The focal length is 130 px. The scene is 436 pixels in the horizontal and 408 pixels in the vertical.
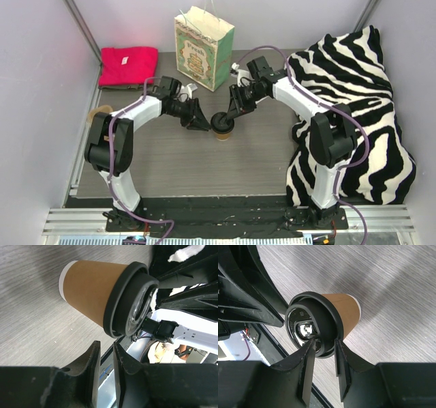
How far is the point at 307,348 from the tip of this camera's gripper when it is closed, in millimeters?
41

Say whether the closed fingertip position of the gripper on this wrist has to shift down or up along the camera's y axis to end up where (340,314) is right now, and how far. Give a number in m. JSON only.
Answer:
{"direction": "up", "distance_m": 0.032}

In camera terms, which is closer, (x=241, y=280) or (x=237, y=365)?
(x=237, y=365)

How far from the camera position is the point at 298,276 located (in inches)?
10.93

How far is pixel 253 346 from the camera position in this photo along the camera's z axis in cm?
54.5

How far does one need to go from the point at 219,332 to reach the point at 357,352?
0.425 metres

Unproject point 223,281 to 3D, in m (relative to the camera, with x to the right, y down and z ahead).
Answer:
(-0.111, -0.048, 0.141)

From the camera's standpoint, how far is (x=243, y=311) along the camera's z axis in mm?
171

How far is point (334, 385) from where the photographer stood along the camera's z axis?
33.0 cm

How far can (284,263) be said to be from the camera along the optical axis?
290 millimetres

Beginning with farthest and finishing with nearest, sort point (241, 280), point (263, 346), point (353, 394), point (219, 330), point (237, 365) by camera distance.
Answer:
1. point (263, 346)
2. point (219, 330)
3. point (241, 280)
4. point (353, 394)
5. point (237, 365)

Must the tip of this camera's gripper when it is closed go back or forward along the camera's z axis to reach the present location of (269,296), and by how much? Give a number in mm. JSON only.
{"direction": "forward", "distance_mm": 36}

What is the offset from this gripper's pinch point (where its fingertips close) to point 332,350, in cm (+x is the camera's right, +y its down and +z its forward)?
(0.9, 1.2, 1.8)

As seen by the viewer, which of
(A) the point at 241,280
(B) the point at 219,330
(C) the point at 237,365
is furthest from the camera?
(B) the point at 219,330

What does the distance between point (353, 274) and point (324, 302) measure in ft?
0.315

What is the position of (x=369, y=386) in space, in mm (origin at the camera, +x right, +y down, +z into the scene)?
(14, 20, 43)

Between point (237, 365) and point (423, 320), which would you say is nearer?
point (237, 365)

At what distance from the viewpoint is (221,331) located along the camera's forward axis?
0.416m

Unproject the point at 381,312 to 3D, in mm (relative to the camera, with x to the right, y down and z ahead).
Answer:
(83, -21, 204)

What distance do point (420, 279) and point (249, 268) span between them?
0.210m

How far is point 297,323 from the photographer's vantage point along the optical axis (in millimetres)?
166

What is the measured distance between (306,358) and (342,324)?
0.237 ft

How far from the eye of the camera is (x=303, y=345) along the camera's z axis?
0.573ft

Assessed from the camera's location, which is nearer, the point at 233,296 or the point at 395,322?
the point at 233,296

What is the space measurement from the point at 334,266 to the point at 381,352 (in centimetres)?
16.8

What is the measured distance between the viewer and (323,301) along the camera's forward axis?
14.7 cm

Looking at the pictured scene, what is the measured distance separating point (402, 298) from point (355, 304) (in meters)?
0.065
